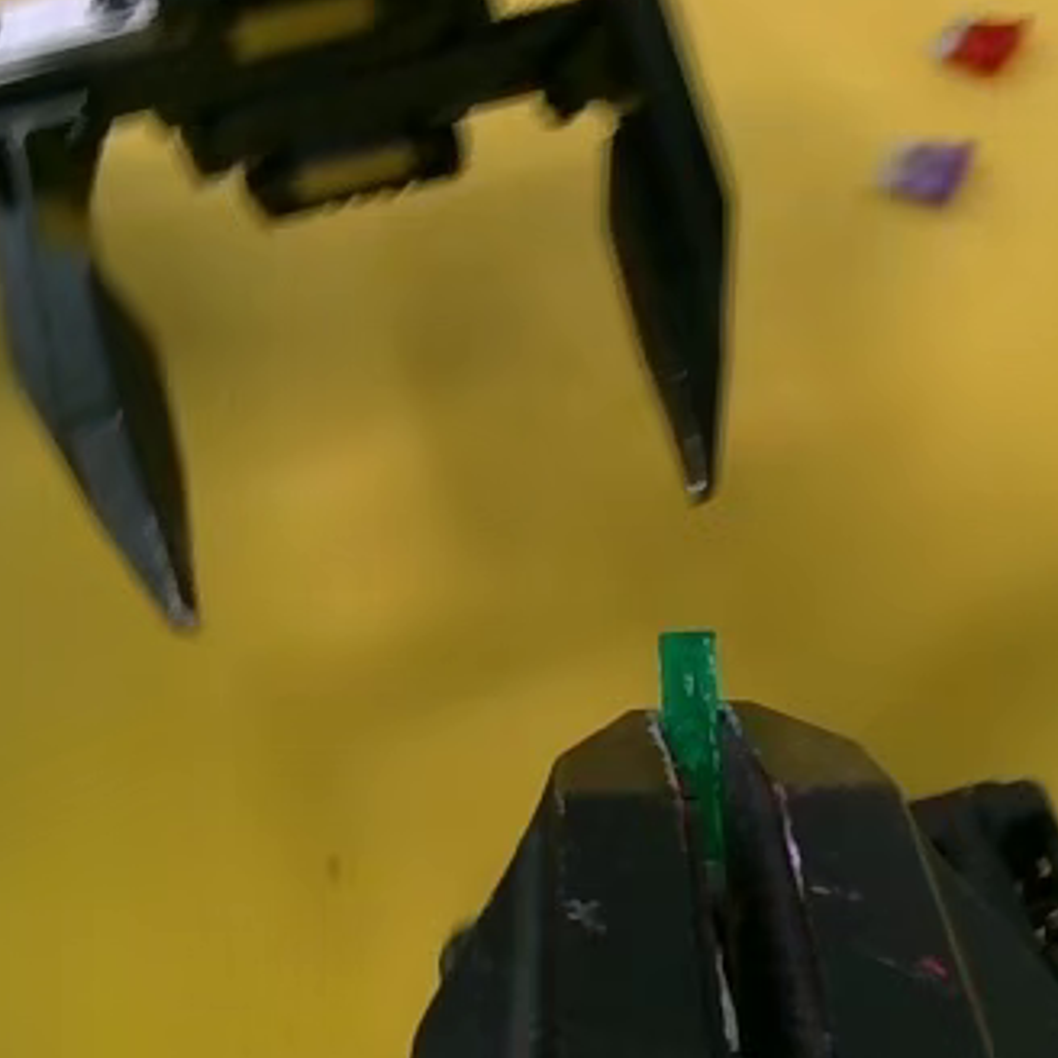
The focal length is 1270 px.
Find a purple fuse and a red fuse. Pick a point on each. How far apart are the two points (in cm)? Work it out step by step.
Purple fuse: at (927, 169), depth ~ 29.4 cm
Red fuse: at (978, 46), depth ~ 31.8 cm
Gap across the image ~ 4.5 cm
Depth gap = 31.8 - 29.4 = 2.4 cm
Straight-line distance = sqrt(gap across the image**2 + depth gap**2) = sqrt(4.5**2 + 2.4**2) = 5.1 cm
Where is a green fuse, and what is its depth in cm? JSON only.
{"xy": [691, 701], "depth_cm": 9.1}
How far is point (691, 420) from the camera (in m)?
0.180
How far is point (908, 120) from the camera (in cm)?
30.8
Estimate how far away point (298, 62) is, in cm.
18.8
